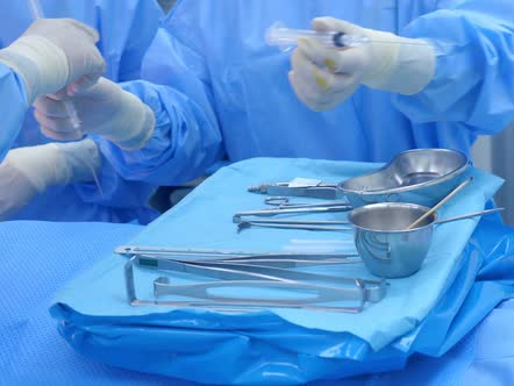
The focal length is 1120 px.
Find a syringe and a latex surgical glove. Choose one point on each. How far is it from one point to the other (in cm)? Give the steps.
Syringe: at (325, 37), depth ≈ 141.6 cm
Latex surgical glove: at (358, 65), depth ≈ 143.7 cm
Gap across the image ≈ 5.4 cm
Depth gap = 143.7 − 141.6 = 2.1 cm
Straight-line distance = √(gap across the image² + depth gap²) = √(5.4² + 2.1²) = 5.8 cm
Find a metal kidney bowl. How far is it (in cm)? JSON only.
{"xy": [408, 179], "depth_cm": 153.1}
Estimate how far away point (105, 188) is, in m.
1.904
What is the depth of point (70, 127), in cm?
160.4
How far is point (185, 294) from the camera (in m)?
1.250
